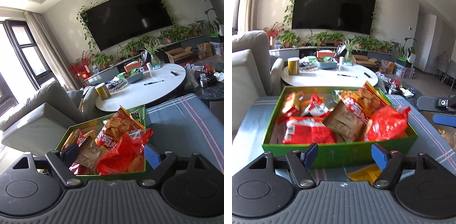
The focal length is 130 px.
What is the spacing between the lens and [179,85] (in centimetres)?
66.7

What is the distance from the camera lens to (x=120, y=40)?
217.4 centimetres

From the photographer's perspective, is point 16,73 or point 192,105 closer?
point 192,105

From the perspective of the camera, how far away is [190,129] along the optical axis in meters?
0.27

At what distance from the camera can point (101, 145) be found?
30.1cm

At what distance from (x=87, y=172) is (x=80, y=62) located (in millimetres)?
2470

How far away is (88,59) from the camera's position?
2304 mm

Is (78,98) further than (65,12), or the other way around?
(65,12)

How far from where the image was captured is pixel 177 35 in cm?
187.9

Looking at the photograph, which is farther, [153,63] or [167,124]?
[153,63]

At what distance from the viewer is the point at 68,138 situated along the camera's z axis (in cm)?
37.2

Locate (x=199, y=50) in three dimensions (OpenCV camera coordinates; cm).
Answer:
(164.0, -115.7, 178.8)

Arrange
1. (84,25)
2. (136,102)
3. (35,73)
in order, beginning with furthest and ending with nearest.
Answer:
(84,25) → (35,73) → (136,102)

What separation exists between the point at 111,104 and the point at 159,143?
0.61 m

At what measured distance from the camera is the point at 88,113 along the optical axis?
0.87 metres

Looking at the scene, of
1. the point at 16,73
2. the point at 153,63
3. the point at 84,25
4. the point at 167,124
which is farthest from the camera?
the point at 84,25

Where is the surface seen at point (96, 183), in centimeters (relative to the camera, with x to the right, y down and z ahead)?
(-0.7, 3.5, 5.5)

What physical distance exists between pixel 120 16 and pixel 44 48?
1523 mm

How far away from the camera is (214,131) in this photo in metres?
0.22

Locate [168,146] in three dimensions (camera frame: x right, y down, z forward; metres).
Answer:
(0.130, 0.078, 0.267)

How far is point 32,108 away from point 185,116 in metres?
0.68

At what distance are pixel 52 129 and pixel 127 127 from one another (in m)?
0.47

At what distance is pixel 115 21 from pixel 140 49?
0.71 metres
